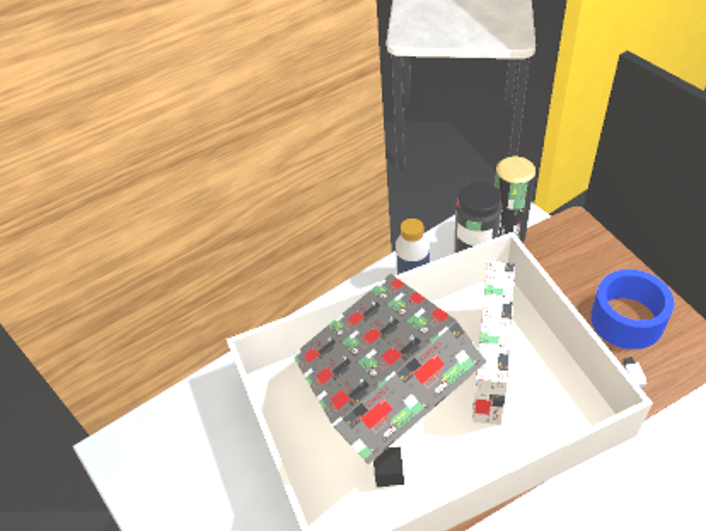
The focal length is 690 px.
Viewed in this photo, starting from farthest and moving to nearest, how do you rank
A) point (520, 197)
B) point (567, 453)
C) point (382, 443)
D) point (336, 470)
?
1. point (520, 197)
2. point (336, 470)
3. point (567, 453)
4. point (382, 443)

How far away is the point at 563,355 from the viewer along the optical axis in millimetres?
869

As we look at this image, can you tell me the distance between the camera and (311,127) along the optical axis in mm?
1259

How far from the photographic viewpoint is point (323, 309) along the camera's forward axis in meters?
0.868

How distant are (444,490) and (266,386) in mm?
261

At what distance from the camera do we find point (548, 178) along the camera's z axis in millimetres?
2070

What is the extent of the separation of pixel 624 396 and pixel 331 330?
35.5 centimetres

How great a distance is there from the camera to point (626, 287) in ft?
2.985

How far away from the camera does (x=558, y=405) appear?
82.1 centimetres

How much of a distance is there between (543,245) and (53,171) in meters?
0.703

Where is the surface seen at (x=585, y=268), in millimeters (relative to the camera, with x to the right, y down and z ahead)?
(335, 5, 968)

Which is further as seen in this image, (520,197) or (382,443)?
(520,197)

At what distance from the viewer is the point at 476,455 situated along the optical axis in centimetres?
78.8

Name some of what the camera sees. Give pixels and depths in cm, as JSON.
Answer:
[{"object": "can", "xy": [515, 193], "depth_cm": 92.3}, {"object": "jar", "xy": [476, 215], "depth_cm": 89.7}, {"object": "bottle", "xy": [411, 246], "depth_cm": 90.8}]

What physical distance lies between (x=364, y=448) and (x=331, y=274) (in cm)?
88.7

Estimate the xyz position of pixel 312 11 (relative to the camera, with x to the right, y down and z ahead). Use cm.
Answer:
(-6.0, -39.7, 112.2)

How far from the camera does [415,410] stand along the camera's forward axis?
2.222ft
